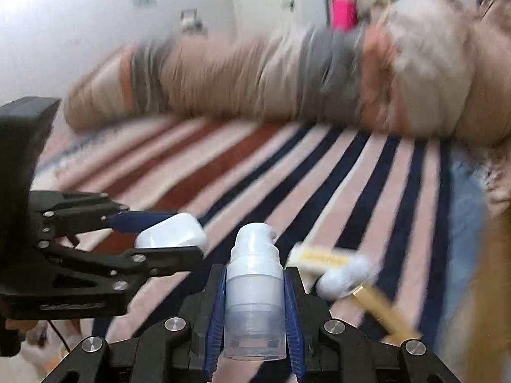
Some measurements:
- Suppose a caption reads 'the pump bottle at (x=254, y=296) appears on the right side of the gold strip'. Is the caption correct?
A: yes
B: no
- B
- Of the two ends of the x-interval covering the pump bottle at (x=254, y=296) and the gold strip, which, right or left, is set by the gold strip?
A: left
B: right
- B
